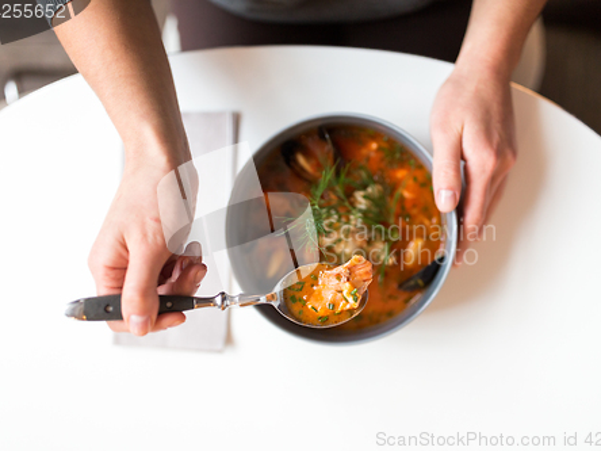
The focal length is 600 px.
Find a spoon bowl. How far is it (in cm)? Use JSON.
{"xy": [298, 278], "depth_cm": 37.5}
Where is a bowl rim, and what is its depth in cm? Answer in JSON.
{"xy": [446, 218], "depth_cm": 46.9}
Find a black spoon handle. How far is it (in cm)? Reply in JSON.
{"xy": [114, 306], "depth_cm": 40.8}
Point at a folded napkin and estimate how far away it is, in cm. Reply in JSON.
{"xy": [218, 267], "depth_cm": 49.2}
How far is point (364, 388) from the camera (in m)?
0.510
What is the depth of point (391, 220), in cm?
48.6
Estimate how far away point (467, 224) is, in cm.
48.9
